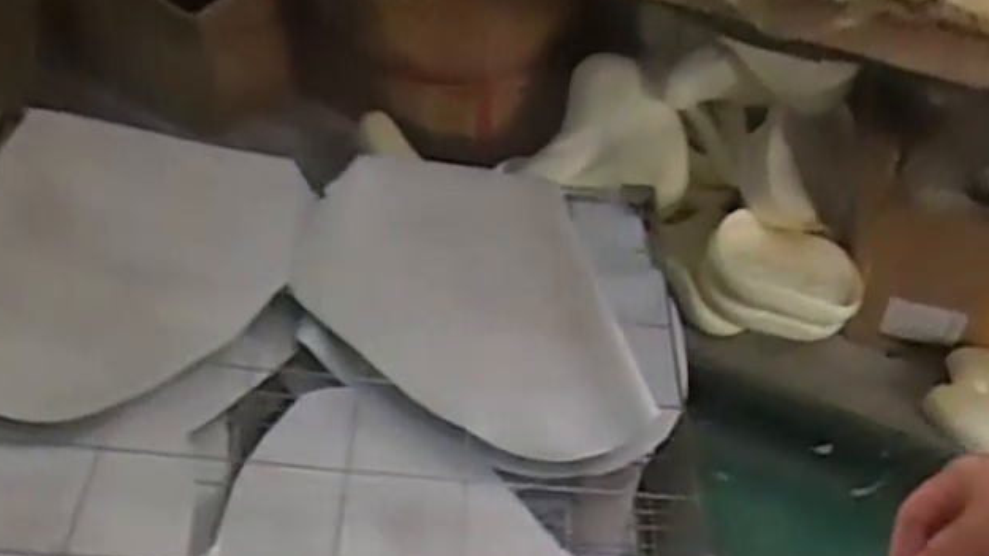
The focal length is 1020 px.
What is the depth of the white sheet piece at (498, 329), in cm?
98.2
